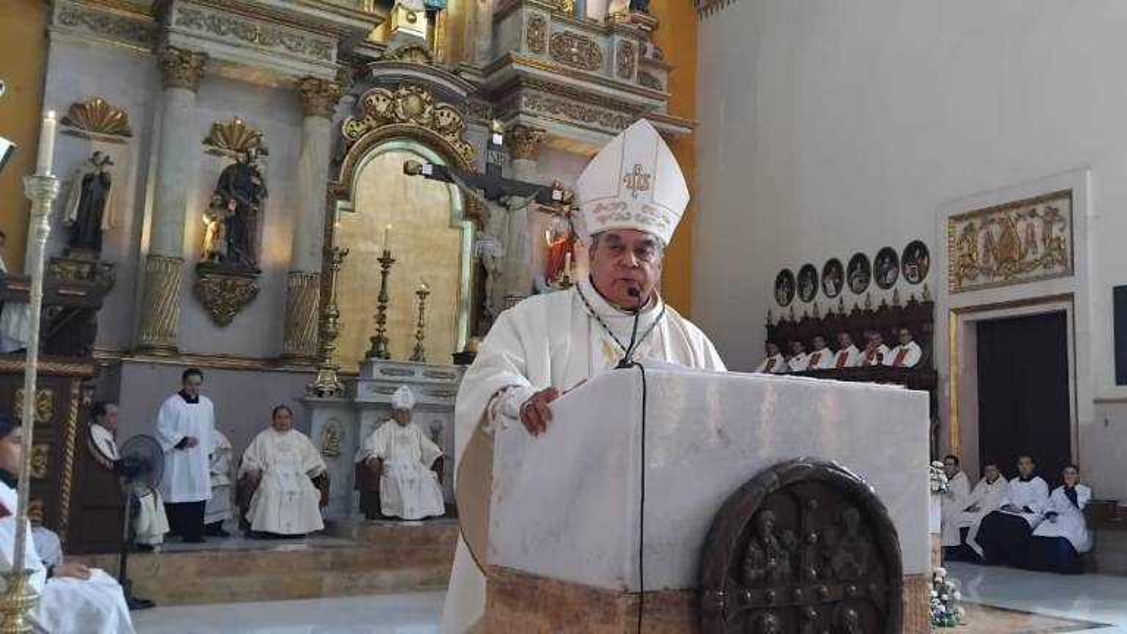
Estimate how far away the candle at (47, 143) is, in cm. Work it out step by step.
Edge pixels: (49, 109), (43, 176)
True span across the line of sight ≈ 20.3 cm
Span in the image = √((49 - 43)² + (176 - 109)²) = 67 px
Focal length ≈ 1020 px
Depth = focal length × true span / span in the image = 1020 × 20.3 / 67 = 309.0 cm
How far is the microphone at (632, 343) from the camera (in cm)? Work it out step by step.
Edge pixels: (637, 289), (626, 367)
True span across the line of sight ≈ 20.6 cm
Span in the image = √((637 - 626)² + (367 - 289)²) = 79 px
Depth = focal length × true span / span in the image = 1020 × 20.6 / 79 = 266.0 cm
